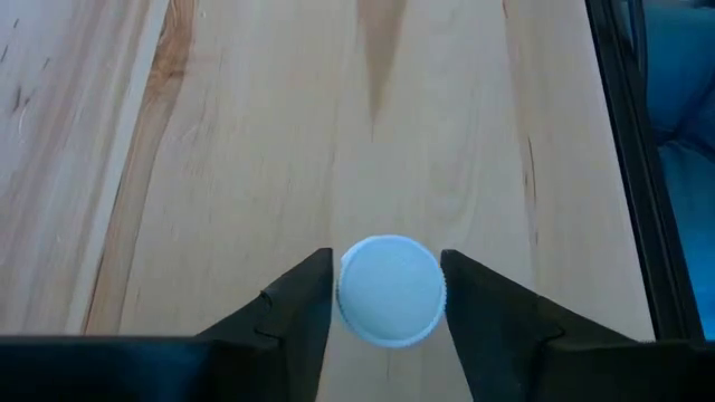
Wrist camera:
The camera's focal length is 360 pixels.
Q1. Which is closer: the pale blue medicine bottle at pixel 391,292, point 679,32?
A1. The pale blue medicine bottle at pixel 391,292 is the nearer one.

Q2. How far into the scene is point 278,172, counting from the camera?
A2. Looks like 0.165 m.

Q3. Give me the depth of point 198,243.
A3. The camera is 0.152 m from point 198,243.

